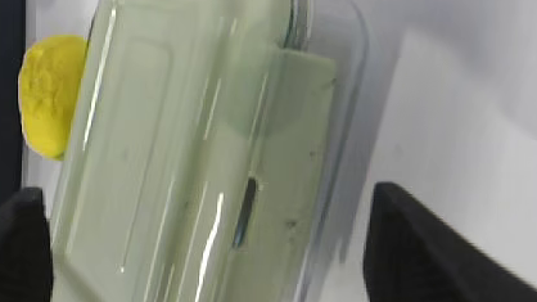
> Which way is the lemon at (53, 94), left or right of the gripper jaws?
left
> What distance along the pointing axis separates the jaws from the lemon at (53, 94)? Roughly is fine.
7 inches
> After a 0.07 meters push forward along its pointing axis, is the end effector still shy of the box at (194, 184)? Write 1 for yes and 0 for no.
0
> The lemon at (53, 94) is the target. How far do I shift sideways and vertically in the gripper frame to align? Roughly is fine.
left 3 inches, then down 2 inches
